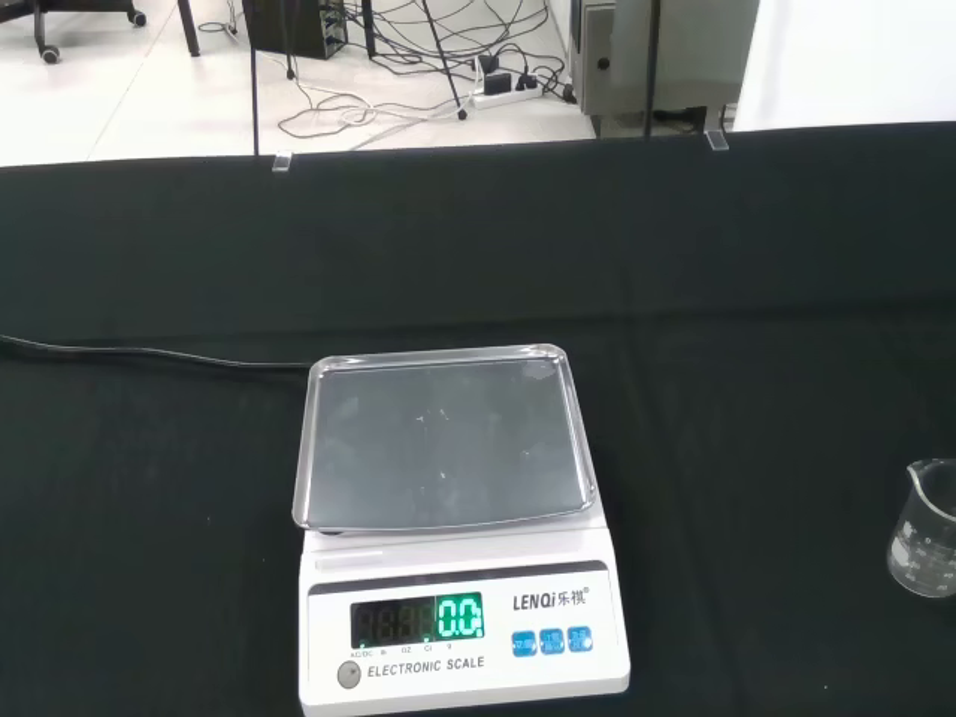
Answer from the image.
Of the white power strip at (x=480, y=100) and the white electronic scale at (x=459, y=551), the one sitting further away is the white power strip.
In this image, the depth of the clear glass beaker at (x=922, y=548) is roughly 56.3 cm.
